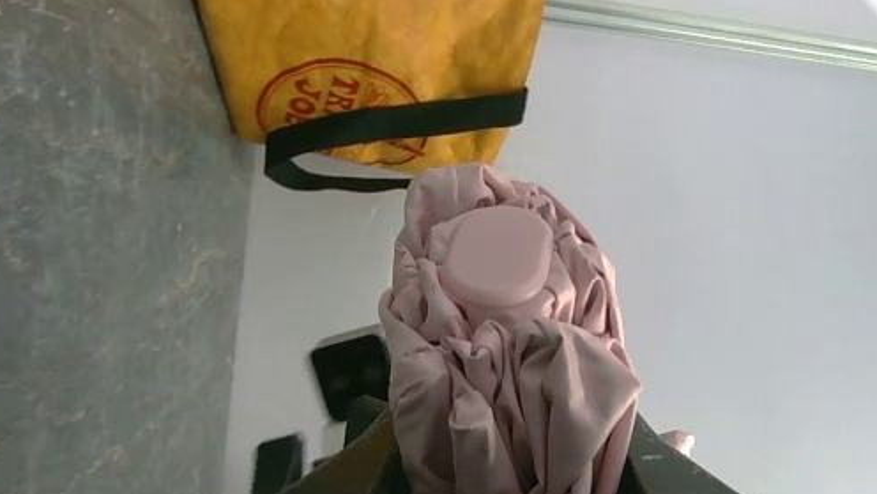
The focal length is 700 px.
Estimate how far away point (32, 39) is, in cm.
31.9
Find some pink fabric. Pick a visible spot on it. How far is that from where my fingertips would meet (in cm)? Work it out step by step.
Where the fingertips would meet: at (513, 402), depth ≈ 14.9 cm
Pink fabric: at (515, 404), depth ≈ 9.1 cm
Ahead = object depth - fingertip depth = 9.1 - 14.9 = -5.8 cm
Right of the fingertips ≈ 0.1 cm
Down from the fingertips ≈ -0.7 cm
Total distance = sqrt(ahead^2 + right^2 + down^2) = sqrt((-5.8)^2 + 0.1^2 + (-0.7)^2) = 5.8 cm
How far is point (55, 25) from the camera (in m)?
0.338
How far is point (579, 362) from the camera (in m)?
0.091
